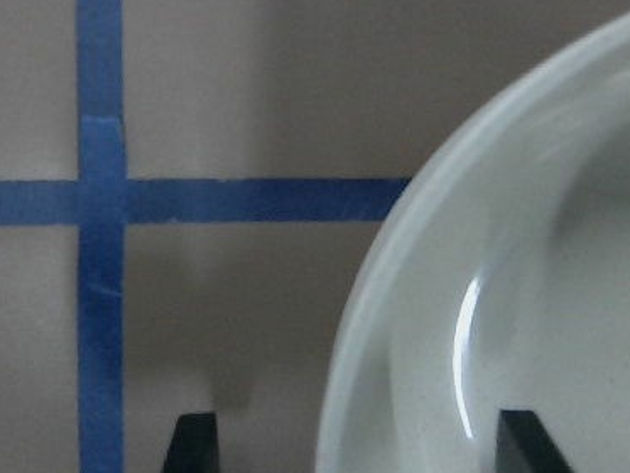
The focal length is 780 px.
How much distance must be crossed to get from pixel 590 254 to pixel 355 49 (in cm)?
7.3

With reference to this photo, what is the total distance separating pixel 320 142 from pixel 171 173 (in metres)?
0.03

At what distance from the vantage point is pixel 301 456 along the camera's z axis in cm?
19.1

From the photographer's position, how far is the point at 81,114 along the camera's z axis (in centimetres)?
16.7

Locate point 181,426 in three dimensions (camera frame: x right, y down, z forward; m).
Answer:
(-0.025, 0.036, 0.150)

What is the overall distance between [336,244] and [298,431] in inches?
1.82

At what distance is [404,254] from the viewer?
0.17 m

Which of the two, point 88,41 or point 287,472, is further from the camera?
point 287,472

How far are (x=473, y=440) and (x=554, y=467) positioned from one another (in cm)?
5.5

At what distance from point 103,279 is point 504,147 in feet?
0.31

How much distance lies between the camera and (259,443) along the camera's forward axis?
0.620 feet

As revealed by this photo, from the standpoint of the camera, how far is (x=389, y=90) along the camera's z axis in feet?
0.57

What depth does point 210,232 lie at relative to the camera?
175 millimetres

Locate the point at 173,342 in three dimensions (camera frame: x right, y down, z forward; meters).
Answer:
(-0.032, 0.024, 0.180)

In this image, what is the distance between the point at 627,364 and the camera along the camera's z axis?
191 mm

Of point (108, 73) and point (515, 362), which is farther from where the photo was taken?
point (515, 362)

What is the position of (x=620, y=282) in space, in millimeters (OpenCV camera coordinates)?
(72, 11, 187)

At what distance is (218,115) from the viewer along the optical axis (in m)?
0.17

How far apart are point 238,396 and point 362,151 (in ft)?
0.21

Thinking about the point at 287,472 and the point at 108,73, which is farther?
the point at 287,472

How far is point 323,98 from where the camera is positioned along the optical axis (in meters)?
0.17
